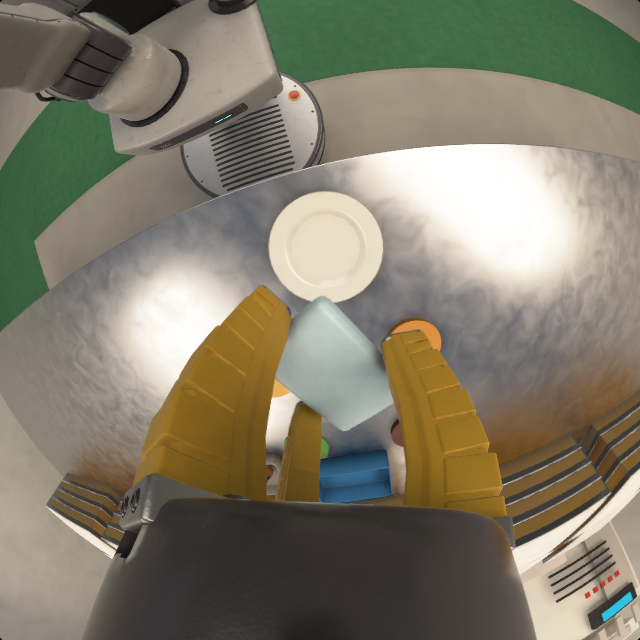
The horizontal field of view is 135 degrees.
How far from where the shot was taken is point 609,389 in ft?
1.770

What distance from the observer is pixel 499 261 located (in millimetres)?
413

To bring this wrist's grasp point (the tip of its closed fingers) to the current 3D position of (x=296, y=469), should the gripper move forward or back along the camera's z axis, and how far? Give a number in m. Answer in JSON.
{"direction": "back", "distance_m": 0.030}

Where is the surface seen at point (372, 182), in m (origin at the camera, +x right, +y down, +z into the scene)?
(0.081, -0.212, 0.377)

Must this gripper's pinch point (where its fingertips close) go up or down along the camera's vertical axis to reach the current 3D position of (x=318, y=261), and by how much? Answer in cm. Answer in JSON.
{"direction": "up", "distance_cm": 11.6}

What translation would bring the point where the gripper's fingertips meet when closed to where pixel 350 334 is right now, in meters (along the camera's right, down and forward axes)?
(0.010, -0.016, -0.016)

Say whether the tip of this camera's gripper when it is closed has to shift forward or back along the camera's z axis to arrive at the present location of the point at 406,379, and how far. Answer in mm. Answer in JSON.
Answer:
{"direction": "back", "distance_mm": 38}

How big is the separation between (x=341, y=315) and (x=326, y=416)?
5.8 centimetres

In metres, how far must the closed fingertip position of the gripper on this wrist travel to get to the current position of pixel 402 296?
0.352

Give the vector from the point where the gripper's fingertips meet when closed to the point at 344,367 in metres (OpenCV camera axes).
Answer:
(0.008, 0.000, -0.009)

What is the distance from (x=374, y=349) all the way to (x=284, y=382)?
0.152ft

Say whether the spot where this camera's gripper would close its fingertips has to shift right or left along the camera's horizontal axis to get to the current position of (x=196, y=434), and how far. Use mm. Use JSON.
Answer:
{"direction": "left", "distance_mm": 26}

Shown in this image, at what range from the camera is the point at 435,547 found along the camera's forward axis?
22 millimetres

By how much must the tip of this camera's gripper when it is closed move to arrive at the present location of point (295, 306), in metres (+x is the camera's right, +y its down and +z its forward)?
(-0.045, -0.045, 0.333)

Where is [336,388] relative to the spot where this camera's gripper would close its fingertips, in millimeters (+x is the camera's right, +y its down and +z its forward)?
(5, 12, -3)

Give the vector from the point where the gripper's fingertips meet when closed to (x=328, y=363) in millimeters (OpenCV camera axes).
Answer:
(1, -2, -10)

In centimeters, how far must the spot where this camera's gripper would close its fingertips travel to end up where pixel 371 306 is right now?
34.1

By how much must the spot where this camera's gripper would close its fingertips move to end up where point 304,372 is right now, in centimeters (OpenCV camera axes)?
(-1.0, 0.3, -0.7)

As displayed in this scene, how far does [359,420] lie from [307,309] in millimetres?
69

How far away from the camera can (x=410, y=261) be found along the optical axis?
0.425 m
